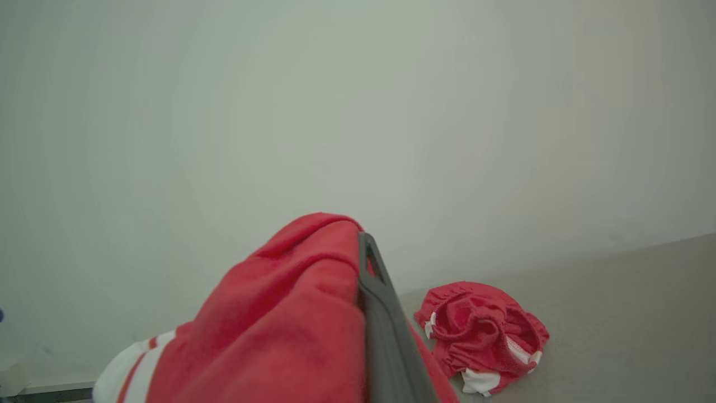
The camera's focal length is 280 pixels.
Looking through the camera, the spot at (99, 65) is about 59.9 cm away.
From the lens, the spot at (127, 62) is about 60.5 cm away.
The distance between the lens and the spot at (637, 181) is 77.5 cm.
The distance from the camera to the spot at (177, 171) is 67.4 cm.
